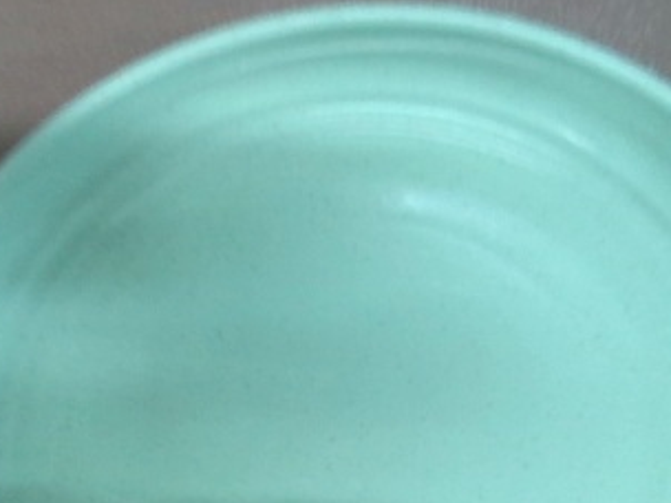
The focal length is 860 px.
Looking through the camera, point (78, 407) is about 17.9 cm away.
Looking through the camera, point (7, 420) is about 17.5 cm away.
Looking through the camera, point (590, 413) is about 18.3 cm away.
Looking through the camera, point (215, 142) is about 16.9 cm away.
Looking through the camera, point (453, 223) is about 17.8 cm away.
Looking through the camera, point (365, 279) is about 17.9 cm away.
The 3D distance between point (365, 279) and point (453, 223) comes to 2.1 cm.
